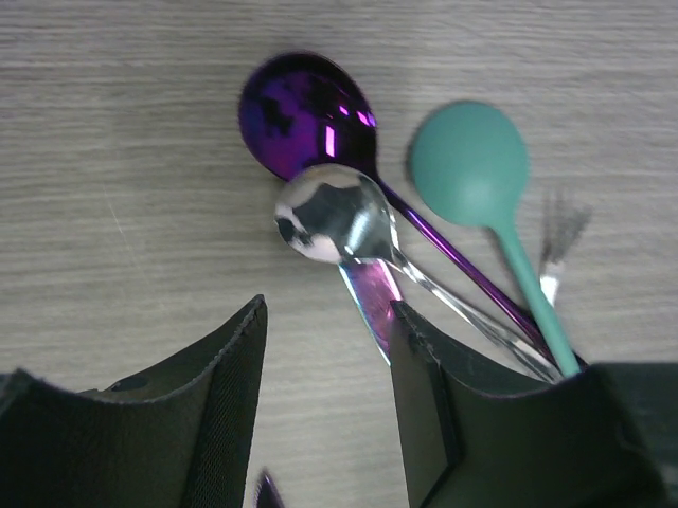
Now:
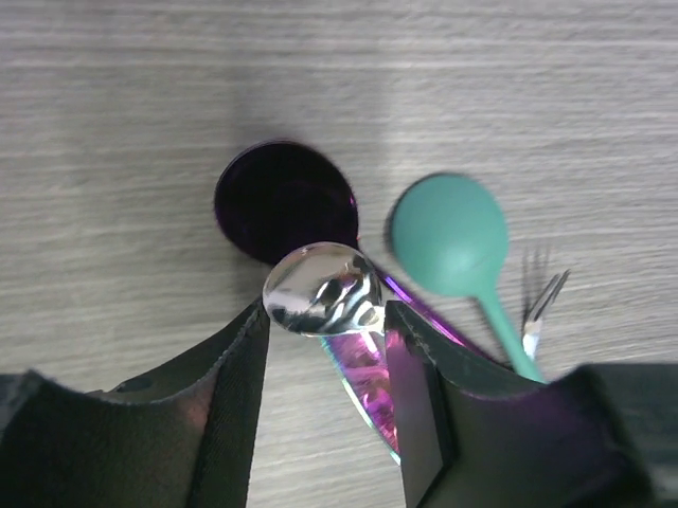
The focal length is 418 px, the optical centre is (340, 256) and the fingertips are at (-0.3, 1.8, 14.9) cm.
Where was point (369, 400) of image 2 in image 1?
[383, 332]
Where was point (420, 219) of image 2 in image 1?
[440, 148]
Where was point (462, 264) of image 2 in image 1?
[481, 197]
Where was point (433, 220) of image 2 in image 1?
[453, 148]
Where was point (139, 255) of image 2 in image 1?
[169, 169]
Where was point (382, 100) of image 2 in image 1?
[406, 21]
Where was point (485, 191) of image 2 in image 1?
[509, 122]
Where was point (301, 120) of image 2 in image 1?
[325, 40]
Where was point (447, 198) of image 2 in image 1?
[469, 127]
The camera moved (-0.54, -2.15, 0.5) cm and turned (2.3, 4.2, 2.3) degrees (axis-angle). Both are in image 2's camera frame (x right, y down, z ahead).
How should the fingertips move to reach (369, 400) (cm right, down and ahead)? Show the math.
Match in image 1: (383, 332)
Lens distortion: small
With the camera's turn undone = (383, 332) rotated by (-2.3, -4.2, -2.3) degrees = (356, 348)
Disparity in y = 348 - 400 = -52 px
Pixels from centre = 348 - 256 = 92 px
Depth = (focal length * move down - pixels from centre * move ahead) / disparity = (418 * (-2.15) - 92 * 0.5) / (-52) = (-898.7 - 46) / (-52) = -944.7 / (-52) = 18.2 cm
Right of the camera = (x - centre x) * depth / focal length = (369 - 340) * 18.2 / 418 = 1.3 cm
Down from the camera = (y - centre y) * depth / focal length = (400 - 256) * 18.2 / 418 = 6.3 cm
Offset = (right, down, depth) - fingertips = (1.3, 6.3, 18.2) - (-0.3, 1.8, 14.9) = (1.6, 4.5, 3.3) cm
Is that point where the fingertips would close? no
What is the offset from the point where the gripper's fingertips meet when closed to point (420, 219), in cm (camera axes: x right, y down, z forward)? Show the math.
Match in image 1: (440, 148)
Lens distortion: small
With the camera's turn undone = (440, 148) rotated by (-2.3, -4.2, -2.3) degrees = (403, 164)
Disparity in y = 164 - 219 = -55 px
Pixels from centre = 164 - 256 = -92 px
Depth = (focal length * move down - pixels from centre * move ahead) / disparity = (418 * (-2.15) - (-92) * 0.5) / (-55) = (-898.7 - (-46)) / (-55) = -852.7 / (-55) = 15.5 cm
Right of the camera = (x - centre x) * depth / focal length = (420 - 340) * 15.5 / 418 = 3.0 cm
Down from the camera = (y - centre y) * depth / focal length = (219 - 256) * 15.5 / 418 = -1.4 cm
Offset = (right, down, depth) - fingertips = (3.0, -1.4, 15.5) - (-0.3, 1.8, 14.9) = (3.3, -3.2, 0.6) cm
Is that point where the fingertips would close? no
